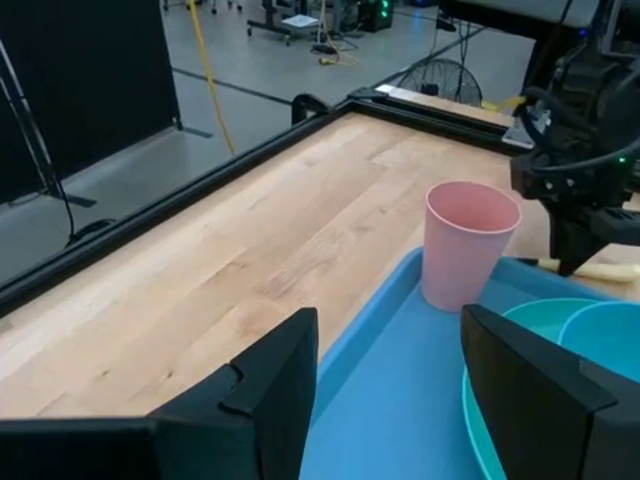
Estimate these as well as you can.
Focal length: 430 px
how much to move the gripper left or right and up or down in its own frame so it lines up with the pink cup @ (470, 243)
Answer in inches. To line the gripper up with the pink cup @ (470, 243) in its own frame, it should move 3.7 inches right and 2.7 inches down.
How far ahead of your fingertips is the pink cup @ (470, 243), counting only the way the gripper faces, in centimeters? Around 24.6 centimeters to go.
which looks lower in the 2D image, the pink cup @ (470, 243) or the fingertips The fingertips are lower in the 2D image.
